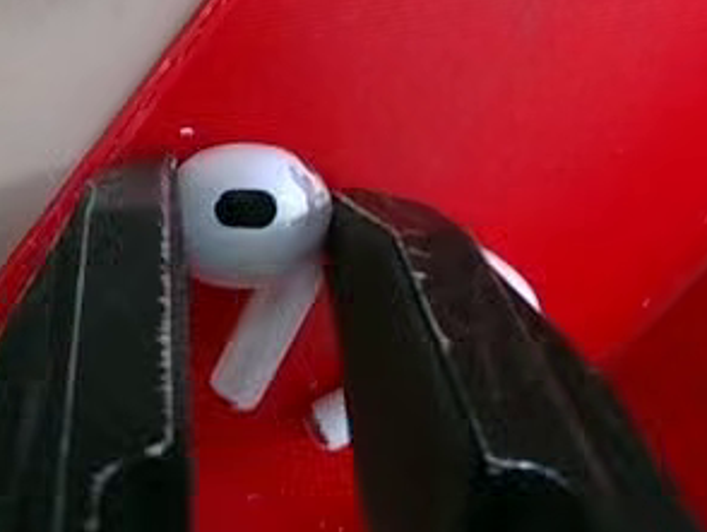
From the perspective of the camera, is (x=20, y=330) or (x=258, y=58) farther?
(x=258, y=58)

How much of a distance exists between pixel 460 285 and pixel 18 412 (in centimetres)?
3.6

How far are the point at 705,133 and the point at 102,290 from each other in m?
0.09

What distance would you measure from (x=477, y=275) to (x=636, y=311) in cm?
6.2

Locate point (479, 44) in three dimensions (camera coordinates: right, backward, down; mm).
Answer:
(14, -109, -25)

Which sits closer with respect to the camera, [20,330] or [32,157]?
[20,330]

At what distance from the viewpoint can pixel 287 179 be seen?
0.10 metres

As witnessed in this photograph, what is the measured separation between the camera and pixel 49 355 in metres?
0.07

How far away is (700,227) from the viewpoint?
0.436 ft

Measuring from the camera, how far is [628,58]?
0.12 metres

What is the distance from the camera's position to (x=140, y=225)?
0.08 m

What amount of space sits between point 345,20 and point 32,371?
0.183 ft

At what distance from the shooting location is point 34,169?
10.0 centimetres

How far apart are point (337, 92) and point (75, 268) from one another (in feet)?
0.14

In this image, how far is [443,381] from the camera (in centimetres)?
7.0

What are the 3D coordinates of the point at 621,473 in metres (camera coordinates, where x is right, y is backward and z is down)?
(0.017, -0.067, 0.013)

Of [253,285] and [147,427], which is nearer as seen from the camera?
[147,427]

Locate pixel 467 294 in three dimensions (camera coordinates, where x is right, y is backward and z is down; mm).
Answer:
(9, -78, 2)

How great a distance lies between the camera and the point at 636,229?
0.426ft

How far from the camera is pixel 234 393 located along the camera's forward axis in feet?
0.35

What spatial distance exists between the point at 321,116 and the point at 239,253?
0.067 feet
